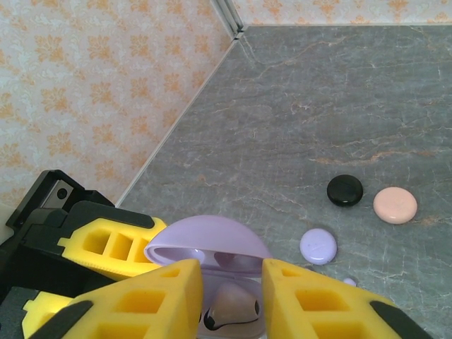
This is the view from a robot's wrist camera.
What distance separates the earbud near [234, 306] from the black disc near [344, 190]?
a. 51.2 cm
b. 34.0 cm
b

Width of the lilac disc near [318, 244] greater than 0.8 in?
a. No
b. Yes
b

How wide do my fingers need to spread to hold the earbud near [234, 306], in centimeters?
1.7 cm

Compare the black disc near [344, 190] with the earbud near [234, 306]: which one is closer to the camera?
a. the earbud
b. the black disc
a

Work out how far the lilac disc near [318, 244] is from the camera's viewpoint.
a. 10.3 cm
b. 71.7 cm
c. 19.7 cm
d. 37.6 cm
d

